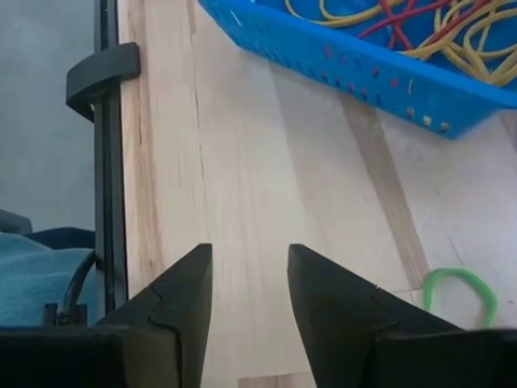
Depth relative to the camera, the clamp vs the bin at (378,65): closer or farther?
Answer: farther
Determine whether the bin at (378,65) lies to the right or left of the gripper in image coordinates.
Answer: right
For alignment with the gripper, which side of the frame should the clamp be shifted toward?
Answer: right
